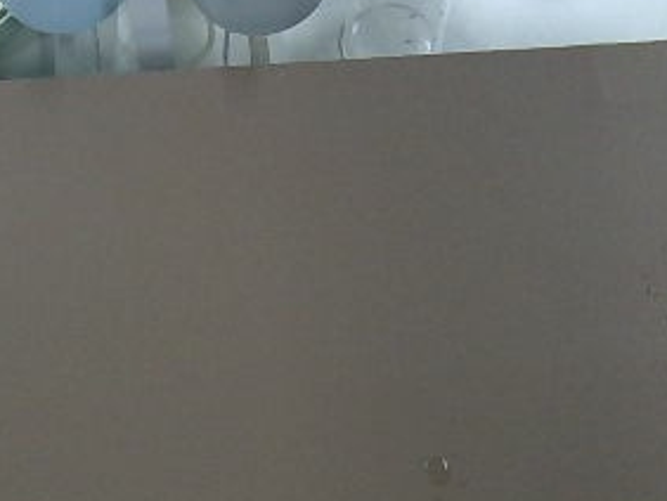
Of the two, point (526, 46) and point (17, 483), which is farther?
point (526, 46)

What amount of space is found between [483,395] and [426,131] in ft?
0.44

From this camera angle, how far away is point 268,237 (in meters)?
0.53

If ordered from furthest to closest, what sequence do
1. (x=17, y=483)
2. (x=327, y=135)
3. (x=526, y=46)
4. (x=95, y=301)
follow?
(x=526, y=46)
(x=327, y=135)
(x=95, y=301)
(x=17, y=483)

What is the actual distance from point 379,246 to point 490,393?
8.7cm

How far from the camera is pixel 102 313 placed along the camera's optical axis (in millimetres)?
510

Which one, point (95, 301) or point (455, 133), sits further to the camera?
point (455, 133)

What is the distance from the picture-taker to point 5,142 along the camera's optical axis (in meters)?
0.54

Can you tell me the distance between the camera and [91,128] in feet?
1.78

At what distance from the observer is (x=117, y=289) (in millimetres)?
515

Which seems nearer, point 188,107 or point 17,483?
point 17,483

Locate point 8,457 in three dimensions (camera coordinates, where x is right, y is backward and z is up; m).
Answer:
(-0.147, -0.483, -0.093)

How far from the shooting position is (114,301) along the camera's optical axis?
51.3 centimetres

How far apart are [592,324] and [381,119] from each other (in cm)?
14.2

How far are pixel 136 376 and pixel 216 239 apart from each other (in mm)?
77

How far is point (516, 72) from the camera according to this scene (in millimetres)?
566

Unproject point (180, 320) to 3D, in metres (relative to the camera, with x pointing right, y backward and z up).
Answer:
(-0.071, -0.511, -0.033)

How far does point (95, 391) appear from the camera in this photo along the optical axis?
19.55 inches

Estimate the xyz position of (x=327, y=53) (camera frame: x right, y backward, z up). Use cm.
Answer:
(-0.4, -67.4, 11.8)

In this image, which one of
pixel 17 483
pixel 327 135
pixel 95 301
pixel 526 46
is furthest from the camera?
pixel 526 46

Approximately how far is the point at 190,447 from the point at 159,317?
6.4 cm

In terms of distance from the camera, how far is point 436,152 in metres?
0.55
